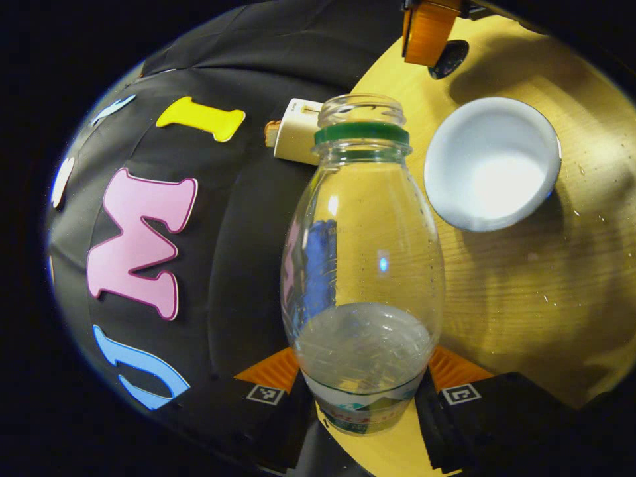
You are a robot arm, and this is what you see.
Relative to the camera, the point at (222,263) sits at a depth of 449 millimetres.
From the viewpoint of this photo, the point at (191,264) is 414 millimetres away.
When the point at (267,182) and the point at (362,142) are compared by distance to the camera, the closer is the point at (362,142).
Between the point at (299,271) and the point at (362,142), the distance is 56 millimetres.
